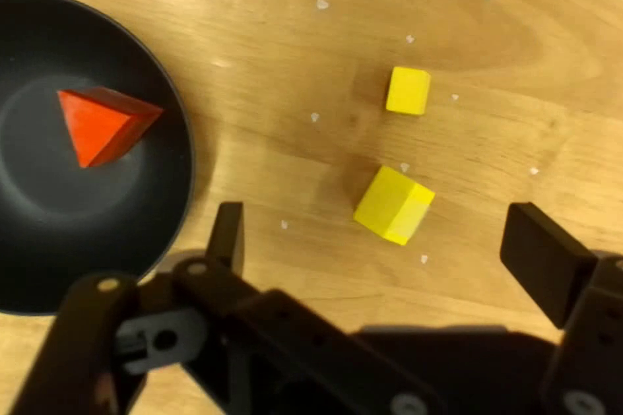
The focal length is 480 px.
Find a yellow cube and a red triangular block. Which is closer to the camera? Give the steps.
Yellow cube: pixel (396, 199), depth ≈ 30.2 cm
Red triangular block: pixel (109, 119), depth ≈ 26.6 cm
Comparison: 26.6 < 30.2
Closer to the camera: red triangular block
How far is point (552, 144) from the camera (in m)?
0.343
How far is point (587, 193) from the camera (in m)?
0.352
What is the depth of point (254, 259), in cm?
34.0
